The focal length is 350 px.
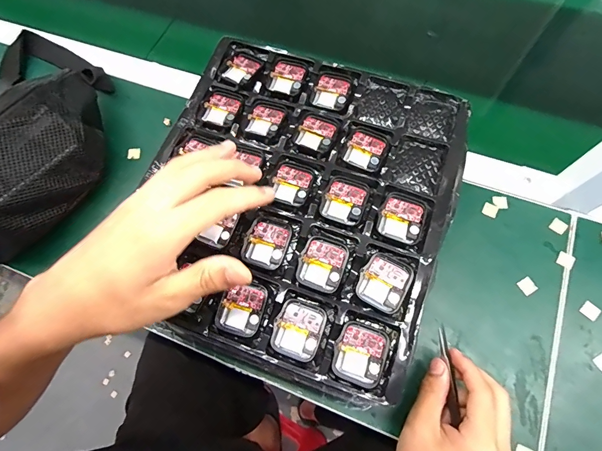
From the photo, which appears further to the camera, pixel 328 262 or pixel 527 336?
pixel 527 336

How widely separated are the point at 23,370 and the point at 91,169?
0.862ft

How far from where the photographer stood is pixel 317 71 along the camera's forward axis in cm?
35.6

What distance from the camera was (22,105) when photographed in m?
0.388

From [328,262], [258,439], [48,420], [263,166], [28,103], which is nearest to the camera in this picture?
[328,262]

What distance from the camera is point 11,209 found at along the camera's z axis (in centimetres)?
37.7

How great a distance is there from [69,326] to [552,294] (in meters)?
0.446

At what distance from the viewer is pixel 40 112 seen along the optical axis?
0.397 meters

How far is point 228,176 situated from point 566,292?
0.380 metres

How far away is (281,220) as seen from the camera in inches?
11.84

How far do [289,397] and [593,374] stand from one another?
0.813 meters

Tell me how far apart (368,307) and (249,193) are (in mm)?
131

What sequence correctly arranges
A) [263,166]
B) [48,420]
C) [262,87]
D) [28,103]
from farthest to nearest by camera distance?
1. [48,420]
2. [28,103]
3. [262,87]
4. [263,166]

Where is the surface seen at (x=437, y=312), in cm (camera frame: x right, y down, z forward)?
(14.9, 9.5, 37.7)

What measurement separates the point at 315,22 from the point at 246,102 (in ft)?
3.424

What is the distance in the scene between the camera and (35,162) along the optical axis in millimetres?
386

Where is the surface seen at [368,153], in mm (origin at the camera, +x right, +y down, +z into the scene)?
(63, -67, 322)

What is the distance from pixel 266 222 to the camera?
0.991 ft

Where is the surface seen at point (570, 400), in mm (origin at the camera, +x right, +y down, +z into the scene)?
(265, 173, 340)

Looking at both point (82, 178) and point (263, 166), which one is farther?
point (82, 178)

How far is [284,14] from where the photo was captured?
3.958 feet

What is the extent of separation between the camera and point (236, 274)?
0.214m

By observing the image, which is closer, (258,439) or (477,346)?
(477,346)
